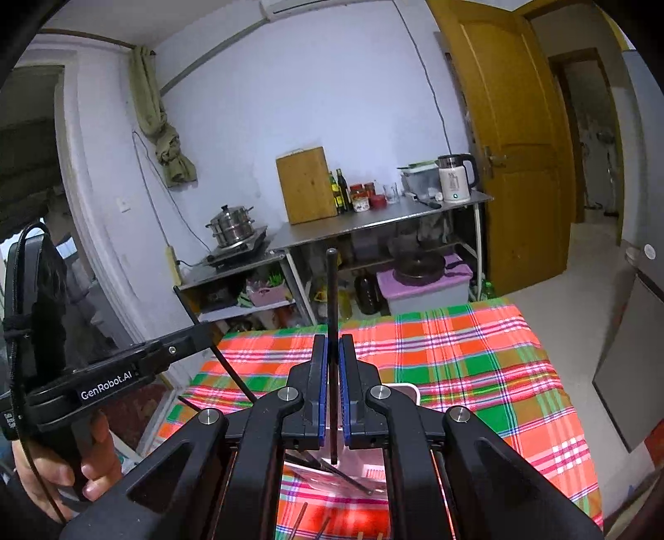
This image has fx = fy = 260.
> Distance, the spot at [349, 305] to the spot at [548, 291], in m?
approx 1.483 m
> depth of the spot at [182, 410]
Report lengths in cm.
It's 43.6 cm away.
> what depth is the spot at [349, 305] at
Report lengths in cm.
Around 178.3 cm.
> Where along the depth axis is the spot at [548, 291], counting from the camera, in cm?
The depth is 129.7 cm.
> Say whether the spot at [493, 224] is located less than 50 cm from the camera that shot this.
No.
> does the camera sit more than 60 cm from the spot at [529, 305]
Yes.
